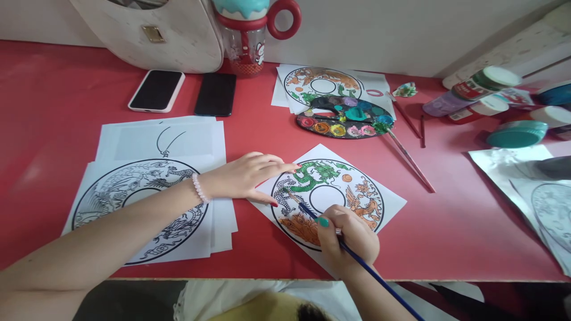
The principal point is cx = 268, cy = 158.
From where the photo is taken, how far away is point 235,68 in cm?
32.9

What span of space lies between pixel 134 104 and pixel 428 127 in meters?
0.64

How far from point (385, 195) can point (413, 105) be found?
0.32 meters

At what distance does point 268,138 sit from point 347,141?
164 millimetres

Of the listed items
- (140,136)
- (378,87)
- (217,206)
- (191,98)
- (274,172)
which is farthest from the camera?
(378,87)

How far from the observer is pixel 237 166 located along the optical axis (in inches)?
8.54

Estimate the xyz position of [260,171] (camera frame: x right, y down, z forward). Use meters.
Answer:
(-0.011, 0.024, 0.202)

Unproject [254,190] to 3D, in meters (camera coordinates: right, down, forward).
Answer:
(-0.022, 0.065, 0.217)

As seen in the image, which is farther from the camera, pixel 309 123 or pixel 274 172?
pixel 309 123

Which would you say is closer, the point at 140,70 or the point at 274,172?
the point at 274,172

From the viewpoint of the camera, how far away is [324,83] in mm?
352

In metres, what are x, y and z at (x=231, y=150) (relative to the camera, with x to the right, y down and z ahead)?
(-0.071, -0.023, 0.268)

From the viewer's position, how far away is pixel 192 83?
0.33 meters

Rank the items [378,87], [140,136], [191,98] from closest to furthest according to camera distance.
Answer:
1. [140,136]
2. [191,98]
3. [378,87]

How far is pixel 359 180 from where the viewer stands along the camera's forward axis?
0.851 feet

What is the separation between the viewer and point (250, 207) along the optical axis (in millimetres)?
230

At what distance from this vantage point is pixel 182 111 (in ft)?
0.97

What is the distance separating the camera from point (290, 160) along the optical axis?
0.27 meters

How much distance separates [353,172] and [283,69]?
37.9 centimetres

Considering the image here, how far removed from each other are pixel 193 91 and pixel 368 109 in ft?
1.33

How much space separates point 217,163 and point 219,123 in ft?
0.37

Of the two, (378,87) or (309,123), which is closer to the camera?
(309,123)

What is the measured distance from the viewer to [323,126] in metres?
0.30
